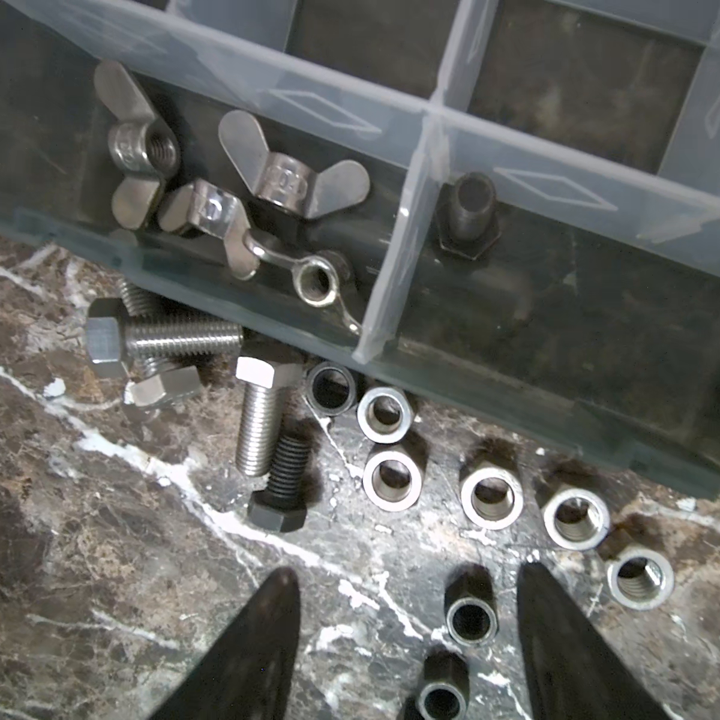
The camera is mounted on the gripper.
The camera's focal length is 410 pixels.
Operator: Trimming the image upward from its lower edge, which of the black screw located at 285,480 or the dark screw located at 467,209 is the first to be trimmed off?
Robot: The black screw
Operator: If the dark nut located at 470,617 slid into the black screw located at 285,480, which way would the black screw located at 285,480 get knocked from the camera's view, left or right?
Robot: Left
Operator: Which direction, left or right as seen in the image, should the black screw located at 285,480 be nudged to get it farther from the dark nut located at 470,617?
Robot: Left
